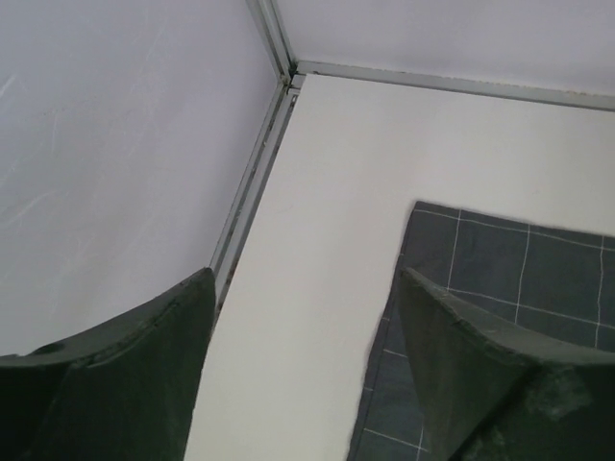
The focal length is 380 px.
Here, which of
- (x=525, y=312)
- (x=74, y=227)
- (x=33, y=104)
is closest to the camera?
(x=33, y=104)

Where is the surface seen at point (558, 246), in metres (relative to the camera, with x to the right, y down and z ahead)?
(0.317, 0.019, 0.473)

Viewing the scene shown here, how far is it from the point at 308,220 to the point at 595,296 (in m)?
0.375

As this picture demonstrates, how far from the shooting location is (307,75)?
64.1cm

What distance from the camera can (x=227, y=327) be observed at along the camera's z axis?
1.720 feet

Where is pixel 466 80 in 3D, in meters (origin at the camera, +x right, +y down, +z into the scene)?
(0.244, -0.237, 0.581)

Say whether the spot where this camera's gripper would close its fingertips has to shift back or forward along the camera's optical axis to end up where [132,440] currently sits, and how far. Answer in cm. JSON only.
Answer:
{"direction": "back", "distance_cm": 7.0}

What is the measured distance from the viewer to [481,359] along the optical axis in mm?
76

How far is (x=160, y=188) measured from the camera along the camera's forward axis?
45.6 centimetres

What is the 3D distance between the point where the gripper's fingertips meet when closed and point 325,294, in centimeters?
37.1

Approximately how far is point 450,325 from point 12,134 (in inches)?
13.39

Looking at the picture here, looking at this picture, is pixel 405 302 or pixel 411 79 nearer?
pixel 405 302

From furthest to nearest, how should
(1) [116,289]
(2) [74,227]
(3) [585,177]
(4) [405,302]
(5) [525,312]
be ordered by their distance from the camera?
1. (3) [585,177]
2. (5) [525,312]
3. (1) [116,289]
4. (2) [74,227]
5. (4) [405,302]

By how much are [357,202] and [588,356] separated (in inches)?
19.27

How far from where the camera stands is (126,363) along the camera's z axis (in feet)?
0.252

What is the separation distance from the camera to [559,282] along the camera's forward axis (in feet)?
1.509

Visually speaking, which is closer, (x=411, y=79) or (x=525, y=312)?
(x=525, y=312)

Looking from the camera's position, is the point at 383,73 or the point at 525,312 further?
the point at 383,73

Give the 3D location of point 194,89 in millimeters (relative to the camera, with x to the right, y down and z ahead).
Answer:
(-147, -179, 471)

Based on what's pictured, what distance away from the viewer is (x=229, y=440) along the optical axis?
1.564 ft

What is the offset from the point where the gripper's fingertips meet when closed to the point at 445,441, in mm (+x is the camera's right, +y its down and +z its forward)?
(38, 37, -52)

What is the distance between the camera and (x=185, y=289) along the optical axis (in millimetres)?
118

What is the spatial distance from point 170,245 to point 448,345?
1.518ft

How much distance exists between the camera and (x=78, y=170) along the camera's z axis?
34.4 cm

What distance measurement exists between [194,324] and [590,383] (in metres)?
0.104

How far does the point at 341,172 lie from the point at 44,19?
38.6 cm

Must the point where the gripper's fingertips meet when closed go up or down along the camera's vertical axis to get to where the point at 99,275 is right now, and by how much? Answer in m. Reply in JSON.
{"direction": "down", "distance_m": 0.028}
